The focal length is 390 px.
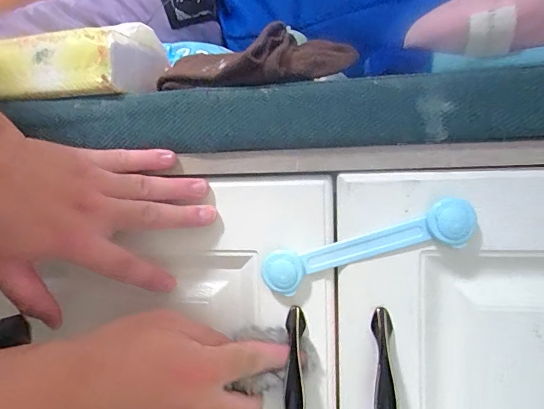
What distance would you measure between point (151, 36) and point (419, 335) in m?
0.353

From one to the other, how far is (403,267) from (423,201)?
0.052 m

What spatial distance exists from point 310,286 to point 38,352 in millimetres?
189

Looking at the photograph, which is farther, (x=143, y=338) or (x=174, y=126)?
(x=174, y=126)

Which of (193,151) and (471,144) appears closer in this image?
(471,144)

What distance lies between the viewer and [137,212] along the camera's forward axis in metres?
0.292

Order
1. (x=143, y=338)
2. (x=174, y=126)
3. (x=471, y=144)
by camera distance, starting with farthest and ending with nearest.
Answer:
(x=174, y=126) > (x=471, y=144) > (x=143, y=338)

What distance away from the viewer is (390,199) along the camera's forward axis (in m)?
0.289

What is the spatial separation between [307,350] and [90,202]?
19.8 cm

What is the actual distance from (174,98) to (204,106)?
26 millimetres

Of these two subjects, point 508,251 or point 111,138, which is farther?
point 111,138

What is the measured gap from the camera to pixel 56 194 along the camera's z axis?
266 millimetres

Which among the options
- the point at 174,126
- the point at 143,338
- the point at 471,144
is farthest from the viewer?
the point at 174,126

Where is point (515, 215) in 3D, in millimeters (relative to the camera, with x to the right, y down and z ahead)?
(176, 8, 279)

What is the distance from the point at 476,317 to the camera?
287 millimetres

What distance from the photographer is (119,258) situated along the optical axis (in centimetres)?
29.0

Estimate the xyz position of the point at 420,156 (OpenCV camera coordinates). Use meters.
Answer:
(0.109, -0.035, 0.285)

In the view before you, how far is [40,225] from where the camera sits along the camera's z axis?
0.264 m

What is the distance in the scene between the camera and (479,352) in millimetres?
289

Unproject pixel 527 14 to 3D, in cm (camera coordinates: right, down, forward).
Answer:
(18.0, -13.3, 27.2)

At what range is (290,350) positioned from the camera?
0.979 ft

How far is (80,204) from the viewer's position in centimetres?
27.3

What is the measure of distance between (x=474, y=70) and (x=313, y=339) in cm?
23.4
